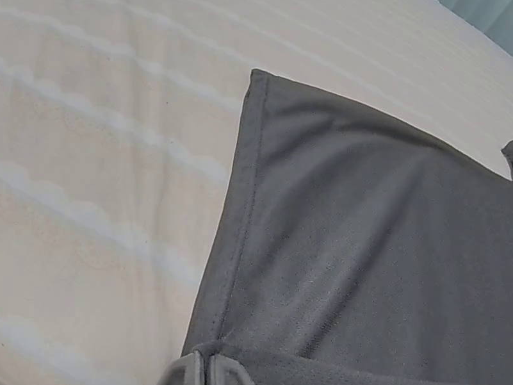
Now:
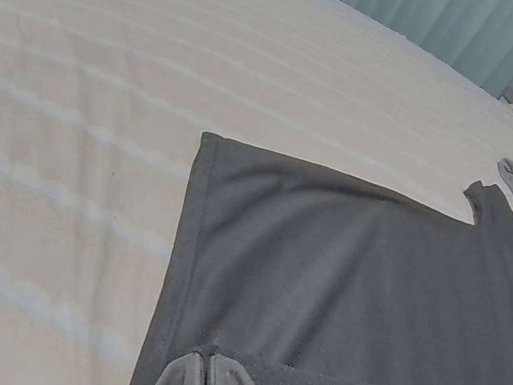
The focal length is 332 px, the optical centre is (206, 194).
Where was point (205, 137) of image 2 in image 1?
[254, 73]
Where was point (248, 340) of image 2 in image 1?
[310, 264]
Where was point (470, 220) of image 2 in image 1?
[509, 176]
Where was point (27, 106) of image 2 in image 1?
[75, 40]
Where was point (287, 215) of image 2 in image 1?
[339, 150]
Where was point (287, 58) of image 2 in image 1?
[327, 10]
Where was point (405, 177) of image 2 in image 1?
[446, 128]
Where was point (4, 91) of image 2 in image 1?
[50, 27]
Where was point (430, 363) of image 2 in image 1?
[477, 304]
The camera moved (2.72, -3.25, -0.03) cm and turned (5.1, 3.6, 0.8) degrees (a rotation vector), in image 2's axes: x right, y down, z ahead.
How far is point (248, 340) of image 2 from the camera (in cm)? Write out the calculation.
Same point in image 1: (310, 264)
Lens distortion: too large to triangulate
Depth ≈ 20.3 cm
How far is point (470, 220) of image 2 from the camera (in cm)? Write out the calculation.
Same point in image 1: (509, 176)
Lens distortion: too large to triangulate
Depth ≈ 39.1 cm
